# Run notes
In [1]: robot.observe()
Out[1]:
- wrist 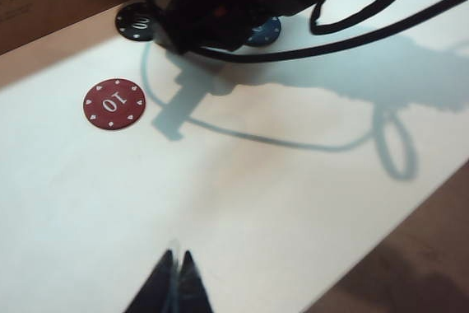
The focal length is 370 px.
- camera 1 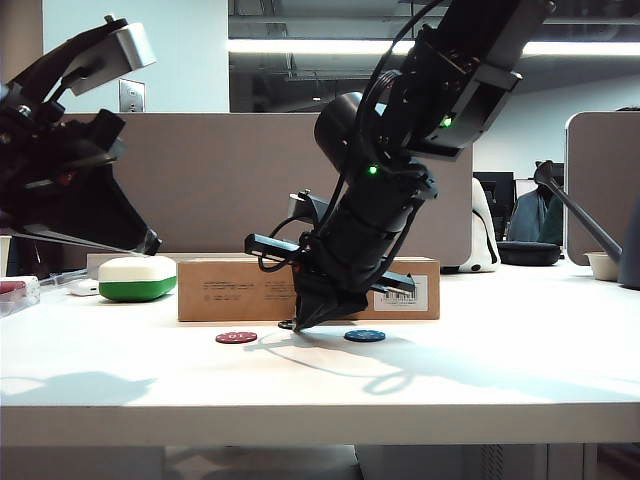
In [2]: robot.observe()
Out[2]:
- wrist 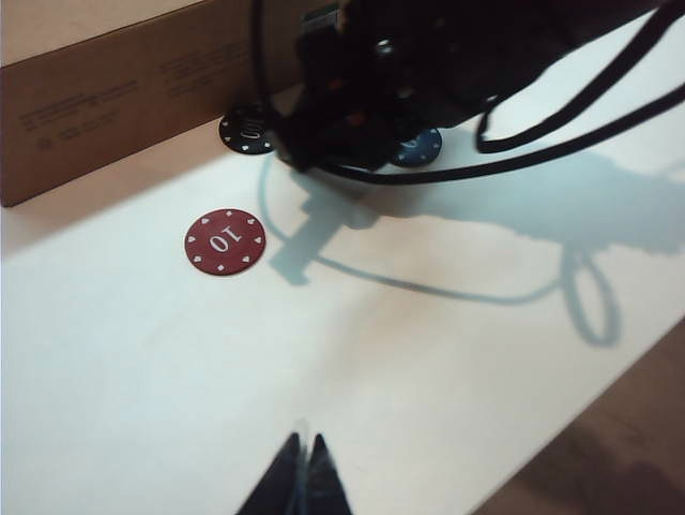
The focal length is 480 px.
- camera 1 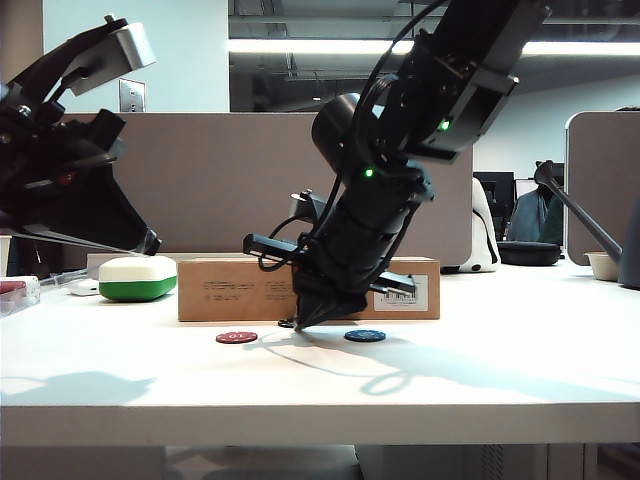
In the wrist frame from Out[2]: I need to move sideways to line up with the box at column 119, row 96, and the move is 10.7 cm left.
